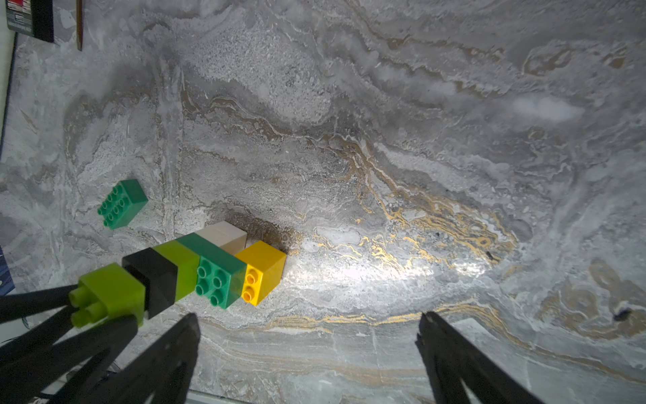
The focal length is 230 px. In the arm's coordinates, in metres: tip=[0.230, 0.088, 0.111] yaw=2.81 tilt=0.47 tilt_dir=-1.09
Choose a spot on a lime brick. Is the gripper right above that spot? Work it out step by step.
Lime brick: pixel (108, 295)
Going straight down, the gripper lands at: (357, 243)
Offset right in the image ≈ -0.131 m
Offset up in the image ≈ -0.012 m
Image right, in the arm's axes = (cos(yaw), sin(yaw)) = (cos(2.81), sin(2.81)) = (-0.946, 0.326)
Image up, in the arm's axes = (-sin(yaw), cos(yaw)) = (-0.326, -0.946)
Move = offset right × image right + offset up × image up = -0.131 × (-0.946, 0.326) + (-0.012) × (-0.326, -0.946) = (0.128, -0.031) m
Target = tip + move = (0.230, 0.088) + (0.128, -0.031) = (0.358, 0.057) m
Distance to move = √(0.128² + (-0.031)²) = 0.132 m
Lined up (within 0.02 m)? 0.132 ≥ 0.02, so no
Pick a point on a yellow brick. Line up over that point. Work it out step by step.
Yellow brick: pixel (263, 258)
Going straight down, the gripper lands at: (357, 243)
Offset right in the image ≈ -0.079 m
Offset up in the image ≈ -0.017 m
Image right, in the arm's axes = (cos(yaw), sin(yaw)) = (cos(2.81), sin(2.81)) = (-0.946, 0.326)
Image up, in the arm's axes = (-sin(yaw), cos(yaw)) = (-0.326, -0.946)
Move = offset right × image right + offset up × image up = -0.079 × (-0.946, 0.326) + (-0.017) × (-0.326, -0.946) = (0.080, -0.010) m
Target = tip + move = (0.230, 0.088) + (0.080, -0.010) = (0.310, 0.078) m
Distance to move = √(0.080² + (-0.010)²) = 0.081 m
Already lined up (within 0.02 m)? 0.081 ≥ 0.02, so no
